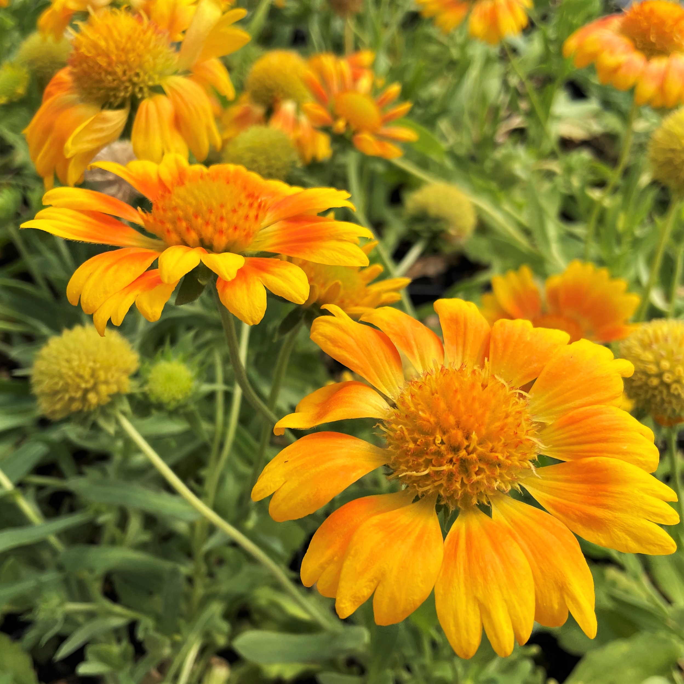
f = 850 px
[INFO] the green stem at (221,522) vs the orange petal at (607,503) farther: green stem
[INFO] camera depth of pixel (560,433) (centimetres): 16.1
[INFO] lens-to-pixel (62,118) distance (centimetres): 19.9
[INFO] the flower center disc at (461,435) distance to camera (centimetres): 15.3
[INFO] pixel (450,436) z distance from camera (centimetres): 15.3
